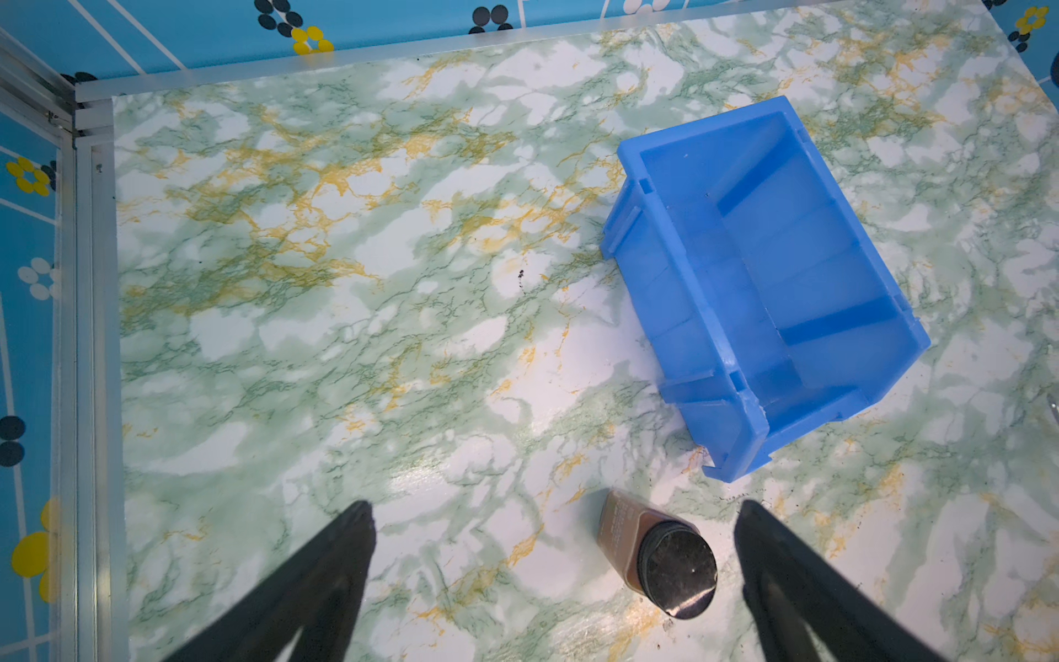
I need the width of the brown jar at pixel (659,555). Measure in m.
0.048
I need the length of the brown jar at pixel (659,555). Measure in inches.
3.5
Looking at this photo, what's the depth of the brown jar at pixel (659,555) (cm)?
20.6
